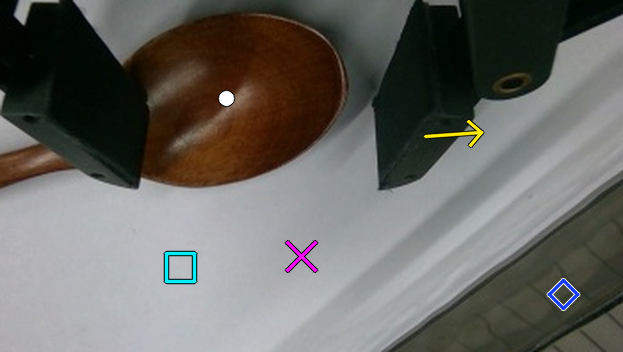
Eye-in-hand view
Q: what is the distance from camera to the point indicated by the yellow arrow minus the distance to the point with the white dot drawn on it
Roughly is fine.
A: approximately 1 inch
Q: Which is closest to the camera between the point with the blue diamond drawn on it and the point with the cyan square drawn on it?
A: the point with the blue diamond drawn on it
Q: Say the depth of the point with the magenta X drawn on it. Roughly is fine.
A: approximately 5 inches
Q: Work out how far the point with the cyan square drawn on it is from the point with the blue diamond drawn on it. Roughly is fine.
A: approximately 5 inches
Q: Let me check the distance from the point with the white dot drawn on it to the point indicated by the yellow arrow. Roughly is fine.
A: approximately 3 inches
